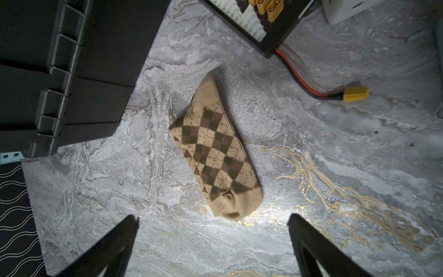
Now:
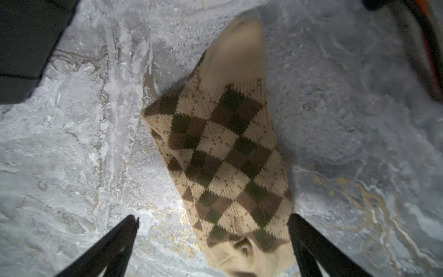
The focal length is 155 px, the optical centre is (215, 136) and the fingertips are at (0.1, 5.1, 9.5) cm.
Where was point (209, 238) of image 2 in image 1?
[211, 195]
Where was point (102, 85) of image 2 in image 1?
[149, 119]
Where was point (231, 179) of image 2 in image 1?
[216, 157]
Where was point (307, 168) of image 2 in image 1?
[257, 144]
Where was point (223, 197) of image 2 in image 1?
[214, 168]
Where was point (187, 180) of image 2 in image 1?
[194, 162]
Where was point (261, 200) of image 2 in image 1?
[231, 164]
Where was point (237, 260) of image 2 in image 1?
[227, 205]
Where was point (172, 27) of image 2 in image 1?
[179, 84]
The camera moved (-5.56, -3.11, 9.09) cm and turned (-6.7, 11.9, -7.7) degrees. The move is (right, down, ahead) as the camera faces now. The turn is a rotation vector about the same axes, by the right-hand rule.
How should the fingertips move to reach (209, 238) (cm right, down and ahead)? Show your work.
In image 1: (211, 195)
Lens distortion: small
With the camera's turn undone = (211, 195) rotated by (6.7, -11.9, 7.7) degrees = (172, 173)
Disparity in y = 173 - 238 = -65 px
Pixels from centre = 173 - 136 = 37 px
Depth = (focal length * move down - pixels from centre * move ahead) / disparity = (155 * (-3.11) - 37 * 9.09) / (-65) = (-482.05 - 336.33) / (-65) = -818.38 / (-65) = 12.6 cm
Right of the camera ~ -0.4 cm
Down from the camera ~ 7.7 cm
Offset = (right, down, depth) - fingertips = (-0.4, 7.7, 12.6) - (0.1, 5.1, 9.5) = (-0.5, 2.6, 3.1) cm
Between the fingers? no
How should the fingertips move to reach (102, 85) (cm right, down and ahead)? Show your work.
In image 1: (149, 119)
Lens distortion: small
With the camera's turn undone = (149, 119) rotated by (6.7, -11.9, 7.7) degrees = (109, 85)
Disparity in x = 109 - 102 = 7 px, too small to triangulate
Depth by eye ~ 13.9 cm
Right of the camera ~ -10.1 cm
Down from the camera ~ -4.2 cm
Offset = (right, down, depth) - fingertips = (-10.1, -4.2, 13.9) - (0.1, 5.1, 9.5) = (-10.2, -9.3, 4.4) cm
Between the fingers? no
